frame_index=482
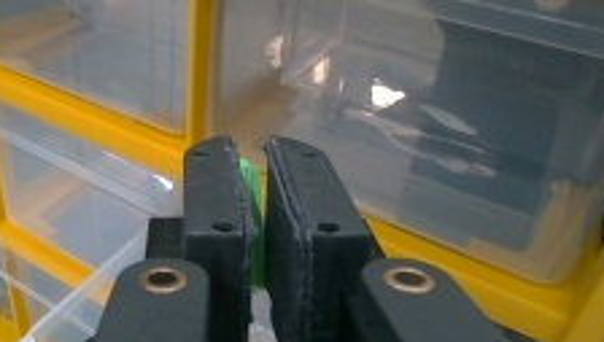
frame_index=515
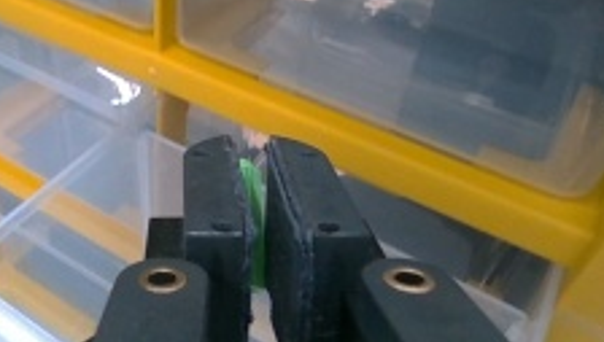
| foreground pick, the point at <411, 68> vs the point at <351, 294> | the point at <351, 294> |
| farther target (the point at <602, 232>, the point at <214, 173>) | the point at <602, 232> |
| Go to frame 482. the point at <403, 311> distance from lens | 7.1 cm |
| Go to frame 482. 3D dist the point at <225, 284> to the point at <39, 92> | 17.1 cm |
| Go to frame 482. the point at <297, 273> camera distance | 8.5 cm |
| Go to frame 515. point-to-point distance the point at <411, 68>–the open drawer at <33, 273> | 10.7 cm |
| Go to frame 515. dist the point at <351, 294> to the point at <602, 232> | 8.2 cm |
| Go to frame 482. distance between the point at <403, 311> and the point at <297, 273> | 1.8 cm |
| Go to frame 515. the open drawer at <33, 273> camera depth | 14.4 cm |
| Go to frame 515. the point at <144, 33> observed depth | 17.0 cm |
